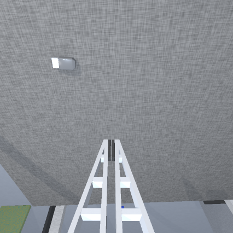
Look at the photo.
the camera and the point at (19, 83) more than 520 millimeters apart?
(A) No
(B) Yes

A

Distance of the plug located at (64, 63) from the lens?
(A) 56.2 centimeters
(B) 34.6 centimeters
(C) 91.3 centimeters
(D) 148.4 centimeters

B

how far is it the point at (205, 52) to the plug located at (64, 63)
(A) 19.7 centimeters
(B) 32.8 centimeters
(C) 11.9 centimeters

B

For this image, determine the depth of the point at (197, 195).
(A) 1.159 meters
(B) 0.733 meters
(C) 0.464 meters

B

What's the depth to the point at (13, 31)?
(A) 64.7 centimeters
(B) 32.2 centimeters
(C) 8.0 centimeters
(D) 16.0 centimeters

B

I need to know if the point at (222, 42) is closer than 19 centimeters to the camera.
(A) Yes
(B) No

B

